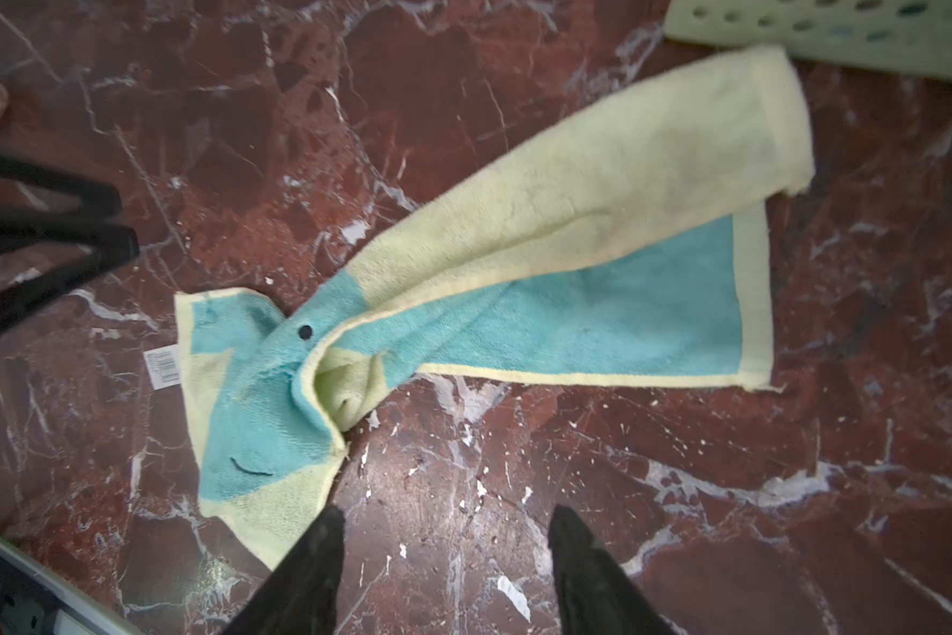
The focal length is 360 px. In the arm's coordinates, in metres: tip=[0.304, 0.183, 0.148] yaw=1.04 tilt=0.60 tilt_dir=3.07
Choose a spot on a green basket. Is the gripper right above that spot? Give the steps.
Green basket: pixel (834, 23)
Going straight down, the gripper lands at: (504, 415)
Offset right in the picture: about 0.160 m
Offset up in the picture: about 0.182 m
Picture right, in the arm's axes = (cos(yaw), sin(yaw)) = (cos(1.04), sin(1.04)) = (0.506, 0.862)
Picture up, in the arm's axes = (-sin(yaw), cos(yaw)) = (-0.862, 0.506)
Move = offset right * picture right + offset up * picture up = 0.160 * (0.506, 0.862) + 0.182 * (-0.862, 0.506) = (-0.076, 0.230) m
Goal = tip + move = (0.304, 0.183) + (-0.076, 0.230) = (0.228, 0.413) m
Distance to move = sqrt((-0.076)^2 + 0.230^2) = 0.242 m
Lined up (within 0.02 m)? 0.242 >= 0.02, so no
